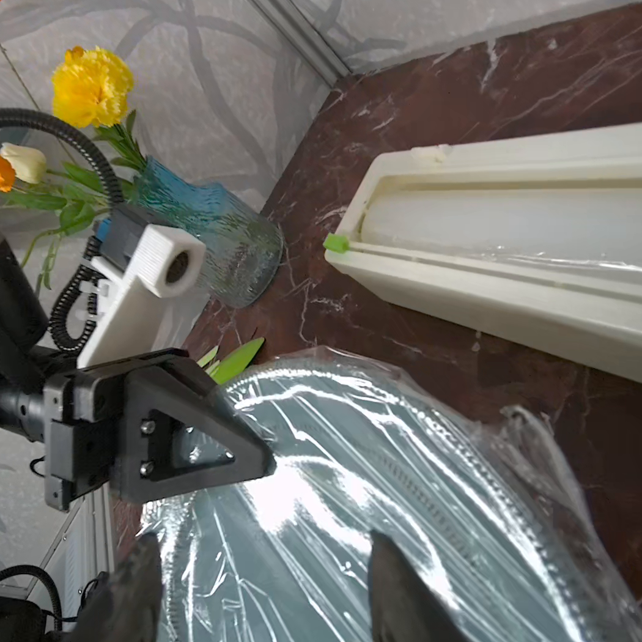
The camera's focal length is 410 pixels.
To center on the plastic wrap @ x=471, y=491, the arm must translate right.
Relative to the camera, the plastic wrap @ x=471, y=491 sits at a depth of one hundred twenty-eight millimetres.
